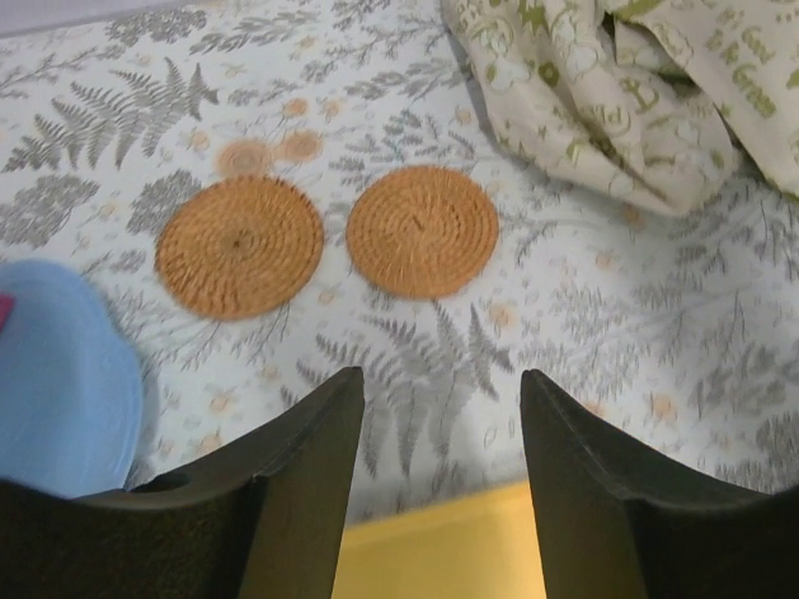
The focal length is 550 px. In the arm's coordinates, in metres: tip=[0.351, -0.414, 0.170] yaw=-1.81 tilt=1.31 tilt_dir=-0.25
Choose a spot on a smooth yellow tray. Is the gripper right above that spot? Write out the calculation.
Smooth yellow tray: pixel (446, 557)
Where the gripper would land: (443, 471)
Gap right in the image ~ 0.001 m
Gap up in the image ~ -0.043 m
Image right, in the arm's axes = (cos(yaw), sin(yaw)) = (cos(-1.81), sin(-1.81)) = (-0.237, -0.972)
Image up, in the arm's axes = (-sin(yaw), cos(yaw)) = (0.972, -0.237)
Move = gap right * image right + gap up * image up = 0.001 * (-0.237, -0.972) + (-0.043) * (0.972, -0.237) = (-0.042, 0.009) m
New position = tip + move = (0.351, -0.414) + (-0.042, 0.009) = (0.309, -0.405) m
Length of the move = sqrt((-0.042)**2 + 0.009**2) = 0.043 m
Lined up (within 0.02 m)? 0.043 >= 0.02, so no
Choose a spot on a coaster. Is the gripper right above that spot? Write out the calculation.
Coaster: pixel (240, 241)
Where the gripper would land: (443, 471)
Gap right in the image ~ -0.132 m
Gap up in the image ~ 0.144 m
Image right, in the arm's axes = (cos(yaw), sin(yaw)) = (cos(-1.81), sin(-1.81)) = (-0.237, -0.972)
Image up, in the arm's axes = (-sin(yaw), cos(yaw)) = (0.972, -0.237)
Move = gap right * image right + gap up * image up = -0.132 * (-0.237, -0.972) + 0.144 * (0.972, -0.237) = (0.171, 0.094) m
New position = tip + move = (0.351, -0.414) + (0.171, 0.094) = (0.522, -0.320) m
Length of the move = sqrt(0.171**2 + 0.094**2) = 0.195 m
Lined up (within 0.02 m)? 0.195 >= 0.02, so no
